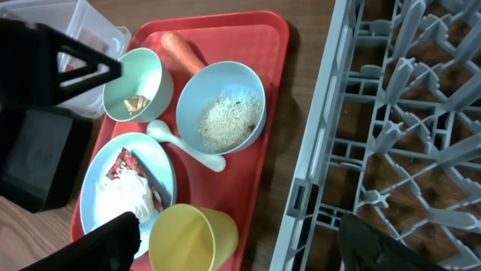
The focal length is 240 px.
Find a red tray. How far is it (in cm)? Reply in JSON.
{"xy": [244, 37], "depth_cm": 36.1}
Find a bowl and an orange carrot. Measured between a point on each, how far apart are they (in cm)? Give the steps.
Bowl: pixel (146, 79), depth ~ 41.6 cm
Orange carrot: pixel (177, 49), depth ~ 36.7 cm
Difference across the image ~ 7.4 cm
Depth difference = 41.6 - 36.7 = 4.9 cm
Distance = sqrt(difference across the image**2 + depth difference**2) = sqrt(7.4**2 + 4.9**2) = 8.9 cm
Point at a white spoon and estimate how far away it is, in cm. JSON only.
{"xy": [159, 132], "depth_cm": 36.7}
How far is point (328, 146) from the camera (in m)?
0.24
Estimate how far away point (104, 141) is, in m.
0.42
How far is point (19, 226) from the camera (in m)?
0.47
